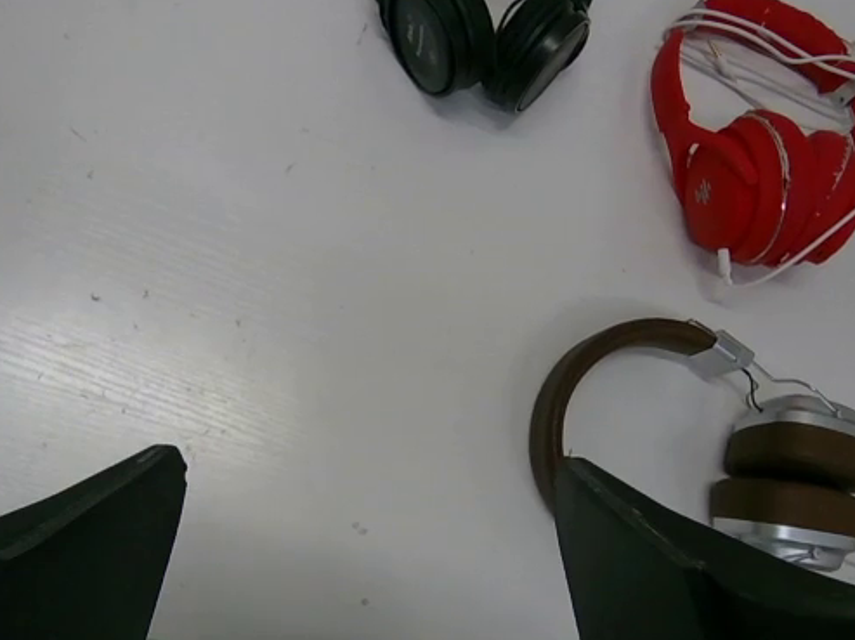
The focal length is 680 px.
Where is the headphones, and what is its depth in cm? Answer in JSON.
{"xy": [436, 18], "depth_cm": 36.4}
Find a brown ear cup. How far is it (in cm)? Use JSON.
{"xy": [757, 500], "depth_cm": 38.9}
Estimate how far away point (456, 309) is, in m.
0.41
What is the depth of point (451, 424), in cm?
40.1
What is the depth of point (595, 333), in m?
0.41
